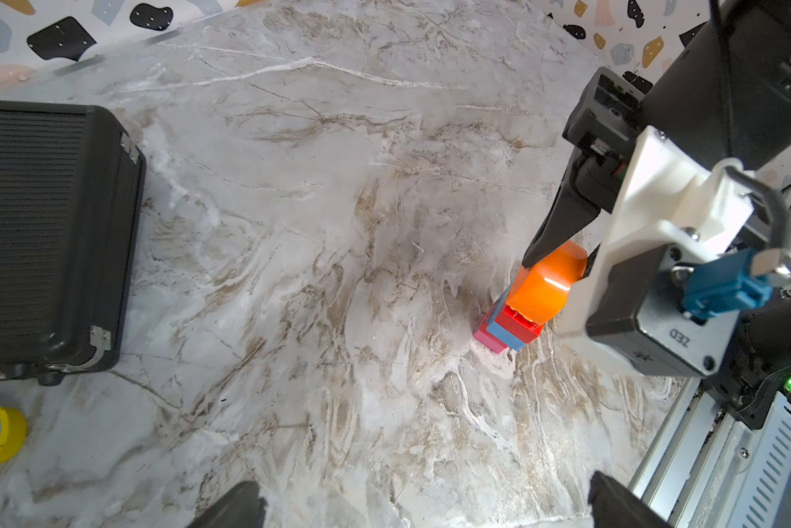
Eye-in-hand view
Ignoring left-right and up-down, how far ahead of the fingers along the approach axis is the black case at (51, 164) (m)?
0.216
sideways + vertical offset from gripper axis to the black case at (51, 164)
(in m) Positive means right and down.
(-0.291, -0.064)
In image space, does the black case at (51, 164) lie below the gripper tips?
no
